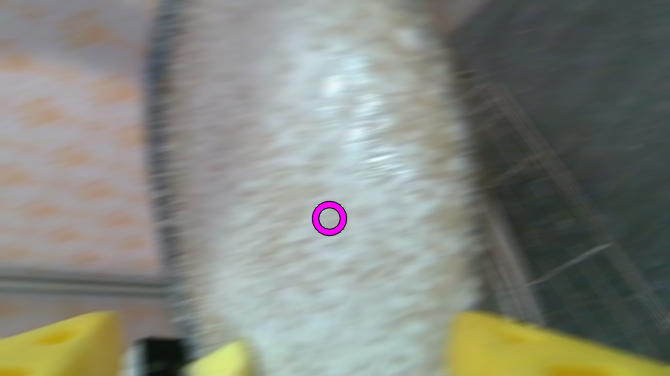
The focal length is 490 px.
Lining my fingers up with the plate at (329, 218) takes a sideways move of 18 mm right.
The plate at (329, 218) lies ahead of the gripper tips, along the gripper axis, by 94 mm.
